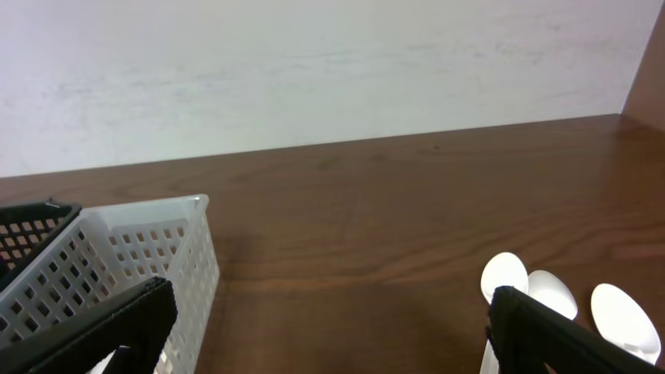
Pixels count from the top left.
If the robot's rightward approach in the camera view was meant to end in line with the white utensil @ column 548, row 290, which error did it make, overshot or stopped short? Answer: Stopped short.
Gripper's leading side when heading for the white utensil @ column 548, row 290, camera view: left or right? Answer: Right.
